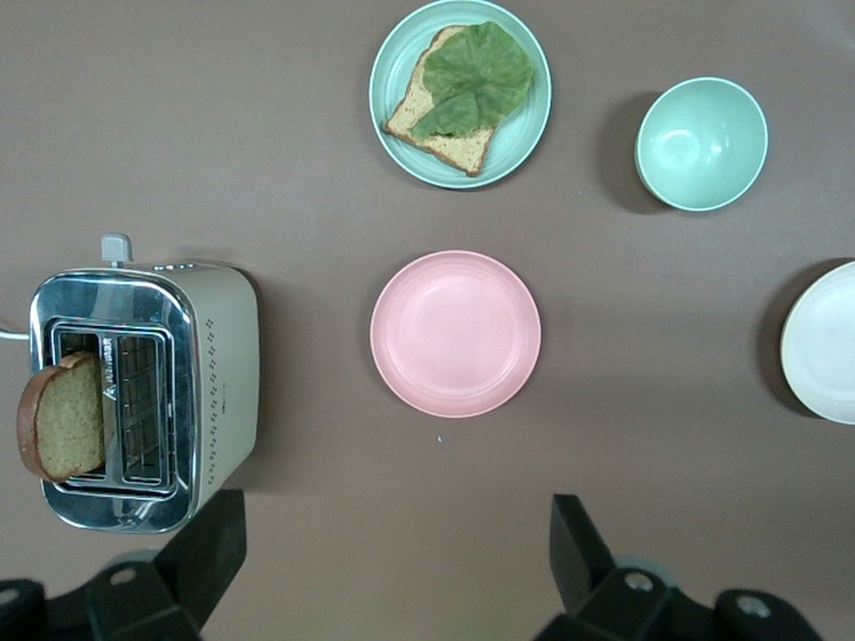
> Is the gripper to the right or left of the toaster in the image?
right
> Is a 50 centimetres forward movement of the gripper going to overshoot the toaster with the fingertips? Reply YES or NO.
YES
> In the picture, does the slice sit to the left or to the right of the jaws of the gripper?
left
